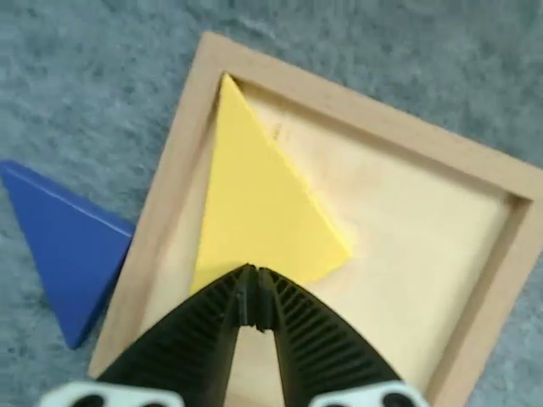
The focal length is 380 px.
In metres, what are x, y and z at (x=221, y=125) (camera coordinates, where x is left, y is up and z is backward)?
(0.018, 0.024, -0.117)

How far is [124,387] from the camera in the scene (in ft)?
0.243

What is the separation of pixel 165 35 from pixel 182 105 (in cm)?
2.5

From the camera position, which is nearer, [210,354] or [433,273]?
[210,354]

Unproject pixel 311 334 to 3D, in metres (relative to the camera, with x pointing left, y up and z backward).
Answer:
(-0.007, -0.032, -0.094)

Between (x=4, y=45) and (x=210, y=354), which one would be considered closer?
(x=210, y=354)

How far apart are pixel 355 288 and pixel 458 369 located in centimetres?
4.2

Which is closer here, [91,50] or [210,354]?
[210,354]

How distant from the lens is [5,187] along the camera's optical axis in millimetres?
120

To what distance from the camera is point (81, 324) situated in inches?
4.96

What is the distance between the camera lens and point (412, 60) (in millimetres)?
120

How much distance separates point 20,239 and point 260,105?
9.4 cm

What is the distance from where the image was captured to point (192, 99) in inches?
4.55

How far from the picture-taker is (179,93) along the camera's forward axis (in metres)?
0.123

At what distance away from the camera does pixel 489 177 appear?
0.115 metres

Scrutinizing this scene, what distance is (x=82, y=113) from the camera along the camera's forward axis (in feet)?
0.410

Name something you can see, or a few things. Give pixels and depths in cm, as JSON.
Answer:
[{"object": "yellow triangle", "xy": [255, 213], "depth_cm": 12.1}, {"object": "square wooden tray", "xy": [356, 111], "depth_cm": 11.4}]
